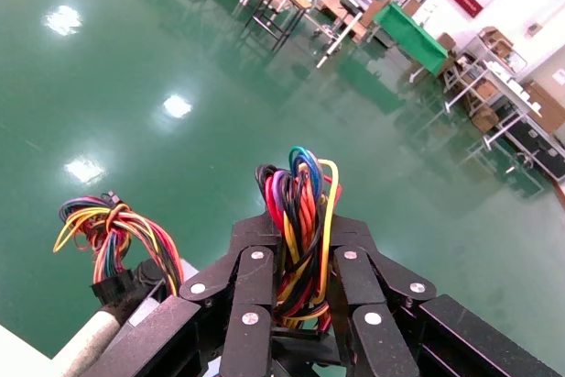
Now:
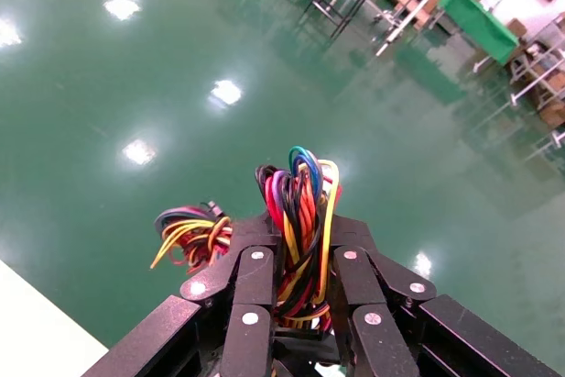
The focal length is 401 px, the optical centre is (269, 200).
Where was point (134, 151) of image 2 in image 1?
[73, 166]
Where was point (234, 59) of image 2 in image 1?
[177, 73]
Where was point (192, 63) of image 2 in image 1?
[134, 77]
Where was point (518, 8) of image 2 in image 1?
[446, 24]
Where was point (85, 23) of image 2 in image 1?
[18, 38]
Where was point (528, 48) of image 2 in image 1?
[458, 59]
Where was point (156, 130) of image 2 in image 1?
[96, 144]
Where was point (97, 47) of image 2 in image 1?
[32, 62]
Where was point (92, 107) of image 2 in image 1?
[28, 123]
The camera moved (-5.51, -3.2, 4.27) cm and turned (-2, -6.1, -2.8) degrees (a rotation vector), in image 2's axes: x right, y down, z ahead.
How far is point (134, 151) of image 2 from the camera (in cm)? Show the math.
Match in image 1: (73, 166)
Lens distortion: small
Corrected for the turn = (73, 166) rotated by (2, 6.1, 2.8) degrees = (125, 146)
Disparity in x = 125 - 134 = -9 px, too small to triangulate
Depth by eye ~ 169.1 cm
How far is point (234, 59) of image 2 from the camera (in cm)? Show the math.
Match in image 1: (177, 73)
Lens distortion: small
Corrected for the turn = (177, 73) rotated by (2, 6.1, 2.8) degrees = (227, 57)
Disparity in x = 227 - 234 = -7 px, too small to triangulate
Depth by eye ~ 254.1 cm
